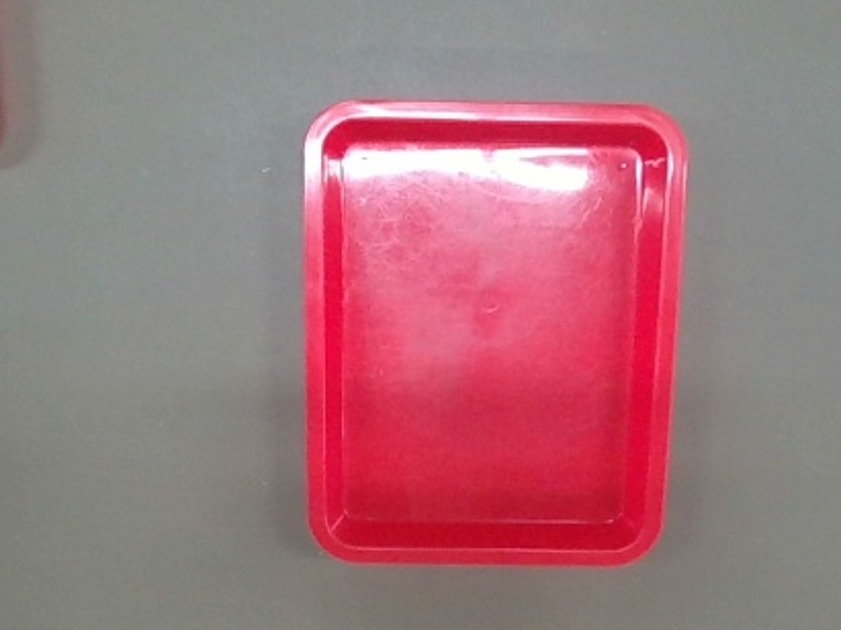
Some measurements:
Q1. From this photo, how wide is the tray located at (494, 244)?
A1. around 26.2 centimeters

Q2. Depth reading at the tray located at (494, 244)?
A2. around 57.9 centimeters

